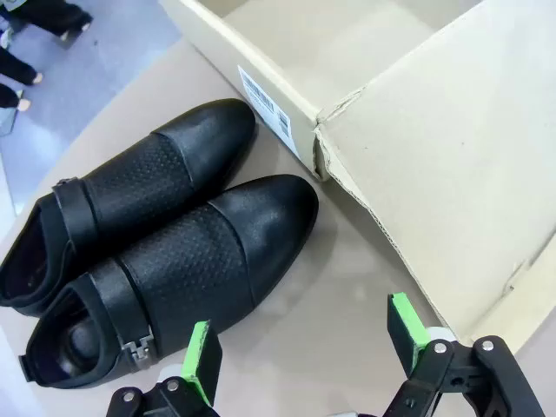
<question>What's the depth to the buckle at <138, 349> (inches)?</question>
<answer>7.2in, roughly.</answer>
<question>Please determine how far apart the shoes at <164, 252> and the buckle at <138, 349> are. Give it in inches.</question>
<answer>They're about 2.7in apart.</answer>
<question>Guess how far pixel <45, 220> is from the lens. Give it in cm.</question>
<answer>Close to 17.5cm.</answer>
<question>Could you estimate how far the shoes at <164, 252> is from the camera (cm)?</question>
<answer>The camera is 20.3cm from the shoes at <164, 252>.</answer>
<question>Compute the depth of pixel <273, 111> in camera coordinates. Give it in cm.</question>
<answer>18.2cm.</answer>
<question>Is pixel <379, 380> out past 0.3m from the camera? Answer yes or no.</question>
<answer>no</answer>
